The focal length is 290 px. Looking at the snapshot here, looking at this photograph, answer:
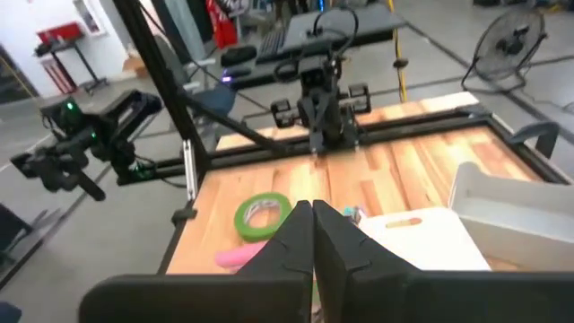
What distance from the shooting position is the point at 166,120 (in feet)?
11.246

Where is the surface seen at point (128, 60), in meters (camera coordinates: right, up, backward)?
(-2.561, 1.684, -4.741)

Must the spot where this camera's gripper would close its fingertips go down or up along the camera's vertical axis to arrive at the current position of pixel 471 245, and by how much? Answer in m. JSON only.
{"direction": "down", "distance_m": 0.090}

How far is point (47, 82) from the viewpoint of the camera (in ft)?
15.379

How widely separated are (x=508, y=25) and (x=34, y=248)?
12.774 feet

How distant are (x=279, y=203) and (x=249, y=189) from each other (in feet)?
0.391

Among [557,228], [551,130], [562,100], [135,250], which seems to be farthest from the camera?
[562,100]

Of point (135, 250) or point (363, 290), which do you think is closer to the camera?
point (363, 290)

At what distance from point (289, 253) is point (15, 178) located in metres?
4.203

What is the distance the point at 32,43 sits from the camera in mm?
4430

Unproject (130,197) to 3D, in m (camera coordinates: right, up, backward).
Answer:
(-1.239, -0.277, -2.325)

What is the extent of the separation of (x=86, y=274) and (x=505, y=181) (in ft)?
6.958

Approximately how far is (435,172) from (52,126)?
86.0 centimetres

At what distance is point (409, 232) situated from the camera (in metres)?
0.456

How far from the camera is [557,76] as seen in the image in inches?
91.89

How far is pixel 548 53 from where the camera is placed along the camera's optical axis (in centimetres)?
266.7

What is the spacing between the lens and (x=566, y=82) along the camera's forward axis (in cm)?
223.9

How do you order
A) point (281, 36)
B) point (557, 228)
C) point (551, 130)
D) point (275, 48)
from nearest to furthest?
point (557, 228) → point (551, 130) → point (275, 48) → point (281, 36)

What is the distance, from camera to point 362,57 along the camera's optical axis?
3656 millimetres

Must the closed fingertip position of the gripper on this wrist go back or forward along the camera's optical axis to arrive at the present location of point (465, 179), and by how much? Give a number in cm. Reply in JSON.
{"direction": "forward", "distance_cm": 40.2}

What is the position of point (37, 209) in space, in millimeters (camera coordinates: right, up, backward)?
(-2137, -399, -2488)

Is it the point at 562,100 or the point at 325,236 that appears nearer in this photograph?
the point at 325,236

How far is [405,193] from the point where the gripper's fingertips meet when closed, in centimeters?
52.7

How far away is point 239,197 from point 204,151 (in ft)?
0.610

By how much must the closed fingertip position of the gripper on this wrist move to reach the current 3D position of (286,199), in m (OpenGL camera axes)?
(-0.007, -0.058, -0.505)

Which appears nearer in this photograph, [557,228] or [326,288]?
[326,288]

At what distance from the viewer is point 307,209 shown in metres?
0.096
